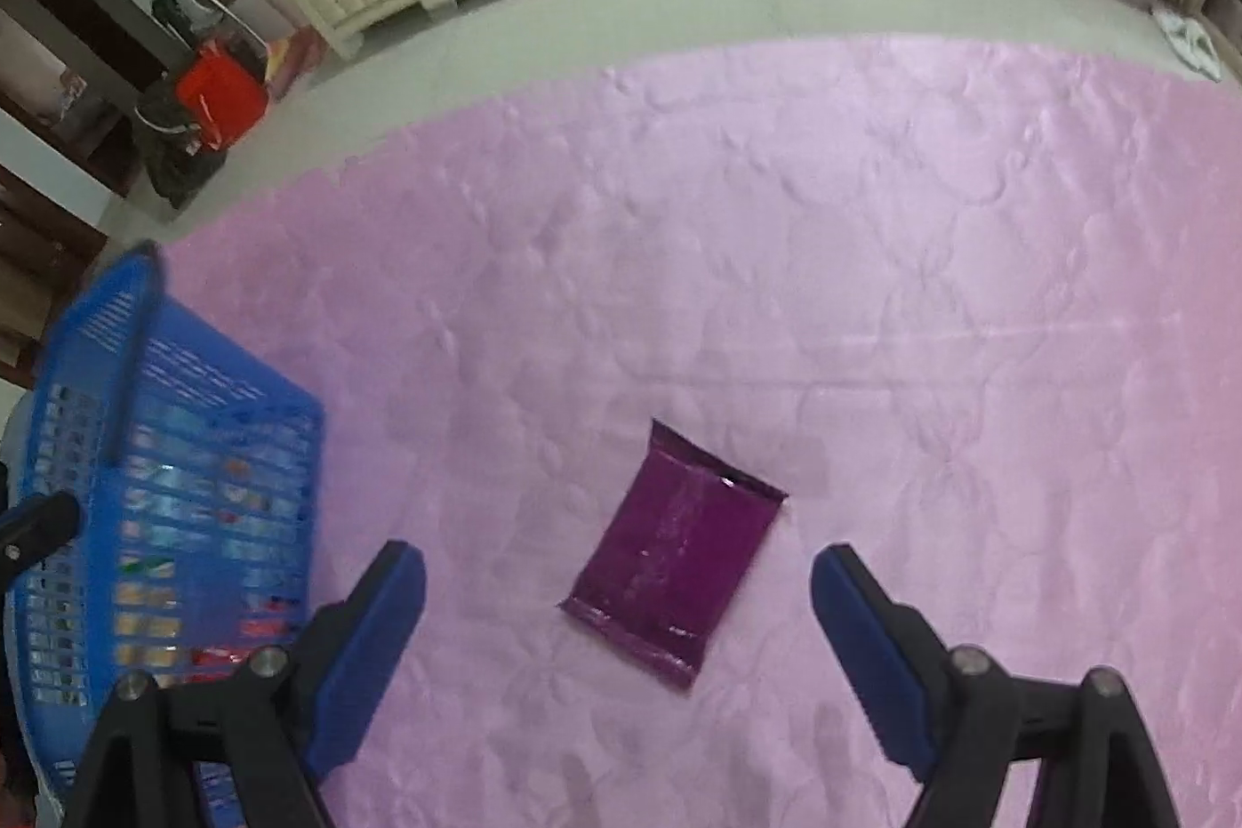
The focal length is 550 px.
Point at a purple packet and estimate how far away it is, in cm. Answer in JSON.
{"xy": [673, 552], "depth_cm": 18.0}
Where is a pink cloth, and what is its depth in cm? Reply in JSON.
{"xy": [882, 259], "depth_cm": 19.2}
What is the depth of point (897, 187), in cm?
19.8
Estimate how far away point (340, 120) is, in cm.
109.5
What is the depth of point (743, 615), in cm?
17.1
